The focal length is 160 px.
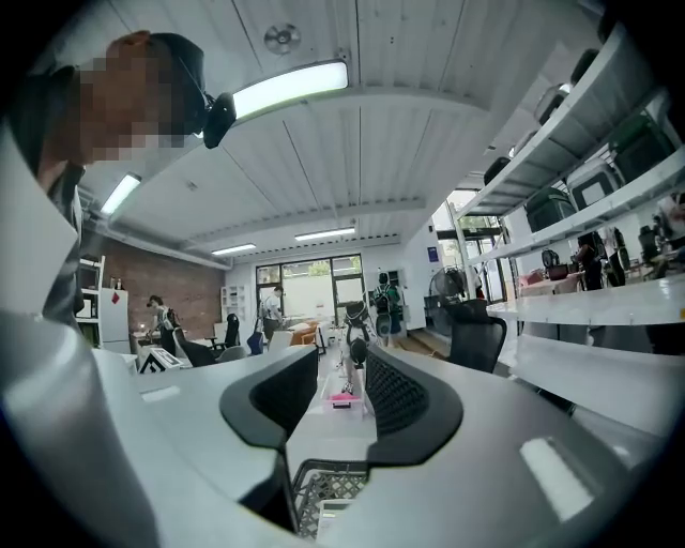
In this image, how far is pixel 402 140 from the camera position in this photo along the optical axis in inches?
58.15

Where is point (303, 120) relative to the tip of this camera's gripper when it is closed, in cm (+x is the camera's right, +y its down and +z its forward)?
(-37.7, -139.8, 105.5)

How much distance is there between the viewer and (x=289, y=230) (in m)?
3.46

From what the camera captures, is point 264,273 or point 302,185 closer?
point 302,185

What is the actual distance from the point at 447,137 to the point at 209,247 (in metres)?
5.19

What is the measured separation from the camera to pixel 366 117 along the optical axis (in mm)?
1189

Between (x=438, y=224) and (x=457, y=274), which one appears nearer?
(x=457, y=274)

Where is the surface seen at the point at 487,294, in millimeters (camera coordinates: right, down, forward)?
(4585, 941, 4134)

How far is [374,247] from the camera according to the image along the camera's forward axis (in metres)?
4.50

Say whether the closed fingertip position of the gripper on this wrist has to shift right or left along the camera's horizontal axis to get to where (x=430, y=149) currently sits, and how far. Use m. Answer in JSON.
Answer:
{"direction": "right", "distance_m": 1.053}

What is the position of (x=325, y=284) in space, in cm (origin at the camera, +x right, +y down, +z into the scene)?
(-54.7, 52.9, 456.4)

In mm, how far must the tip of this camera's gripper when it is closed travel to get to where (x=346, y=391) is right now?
1922

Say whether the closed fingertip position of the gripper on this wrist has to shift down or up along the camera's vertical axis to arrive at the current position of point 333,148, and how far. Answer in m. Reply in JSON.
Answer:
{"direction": "up", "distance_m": 1.351}

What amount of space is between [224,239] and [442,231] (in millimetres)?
5963

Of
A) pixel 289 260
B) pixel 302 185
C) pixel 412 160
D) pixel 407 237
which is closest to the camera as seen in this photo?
pixel 412 160

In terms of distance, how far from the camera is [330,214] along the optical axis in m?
2.75

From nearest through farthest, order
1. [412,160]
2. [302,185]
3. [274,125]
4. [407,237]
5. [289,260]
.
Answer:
[274,125] < [412,160] < [302,185] < [407,237] < [289,260]

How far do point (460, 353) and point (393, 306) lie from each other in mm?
1884

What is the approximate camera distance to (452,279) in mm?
3969

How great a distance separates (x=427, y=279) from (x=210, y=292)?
614.9 centimetres

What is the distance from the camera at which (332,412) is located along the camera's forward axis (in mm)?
1240

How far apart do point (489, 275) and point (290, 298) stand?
21.168 feet

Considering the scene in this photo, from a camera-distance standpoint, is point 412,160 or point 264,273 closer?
point 412,160

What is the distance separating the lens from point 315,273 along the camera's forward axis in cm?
464.1

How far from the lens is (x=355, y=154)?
1663mm

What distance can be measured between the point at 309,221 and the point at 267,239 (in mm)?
1637

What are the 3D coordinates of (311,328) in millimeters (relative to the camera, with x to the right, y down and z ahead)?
(-591, 1120, 2742)
